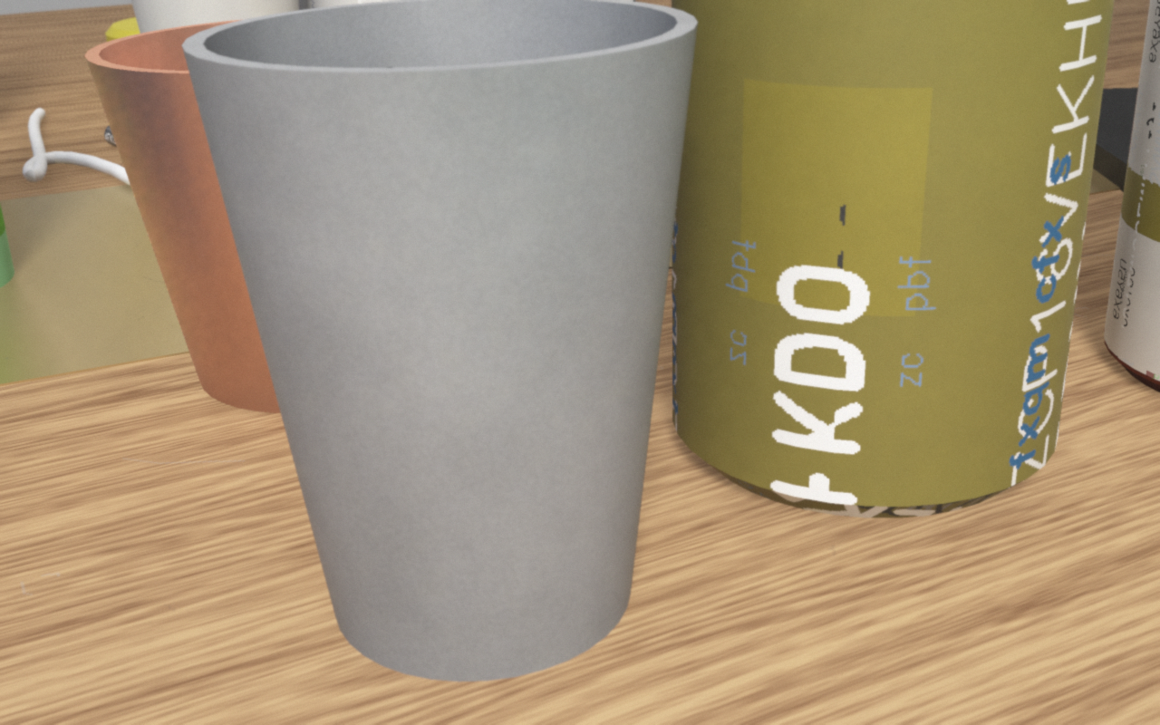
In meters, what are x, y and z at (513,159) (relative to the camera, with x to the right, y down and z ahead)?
(-0.009, -0.027, 0.165)

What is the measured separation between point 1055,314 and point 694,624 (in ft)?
0.304

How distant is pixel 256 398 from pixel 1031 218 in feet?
0.593

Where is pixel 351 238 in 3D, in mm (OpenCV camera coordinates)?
(-31, -17, 170)

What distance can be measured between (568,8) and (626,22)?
0.045 feet

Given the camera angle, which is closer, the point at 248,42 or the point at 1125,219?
the point at 248,42

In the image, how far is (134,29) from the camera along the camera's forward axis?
0.702 metres

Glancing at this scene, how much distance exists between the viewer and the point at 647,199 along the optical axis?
183mm

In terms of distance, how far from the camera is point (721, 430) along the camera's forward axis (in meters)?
0.256

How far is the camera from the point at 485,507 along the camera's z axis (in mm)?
191

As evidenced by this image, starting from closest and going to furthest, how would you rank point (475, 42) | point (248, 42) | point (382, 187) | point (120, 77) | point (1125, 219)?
point (382, 187)
point (248, 42)
point (475, 42)
point (120, 77)
point (1125, 219)

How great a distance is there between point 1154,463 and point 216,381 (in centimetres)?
21.6

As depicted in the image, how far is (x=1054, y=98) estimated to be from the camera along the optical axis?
22.0 centimetres

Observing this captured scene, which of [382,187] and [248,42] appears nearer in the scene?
[382,187]

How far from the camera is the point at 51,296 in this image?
39.1 centimetres

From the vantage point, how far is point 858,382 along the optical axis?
0.235 m

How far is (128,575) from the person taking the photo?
0.790 ft
